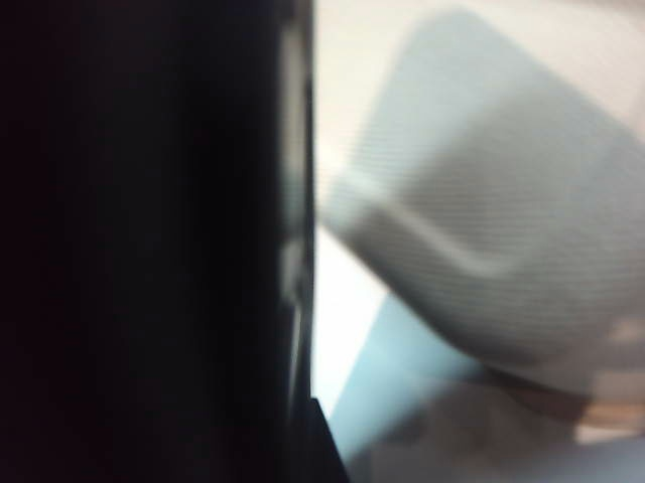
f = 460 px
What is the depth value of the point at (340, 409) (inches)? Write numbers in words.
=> seven inches
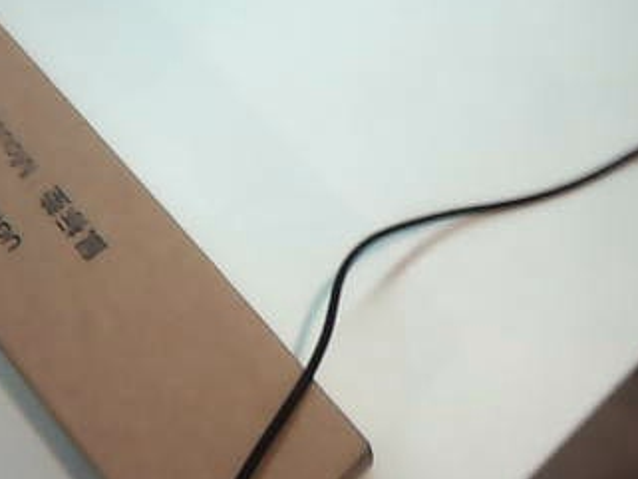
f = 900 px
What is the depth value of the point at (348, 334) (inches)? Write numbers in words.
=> fourteen inches
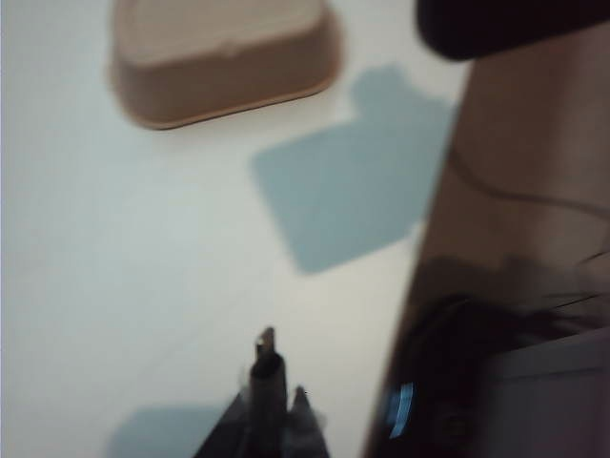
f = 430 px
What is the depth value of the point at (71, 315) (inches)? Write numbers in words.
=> twelve inches
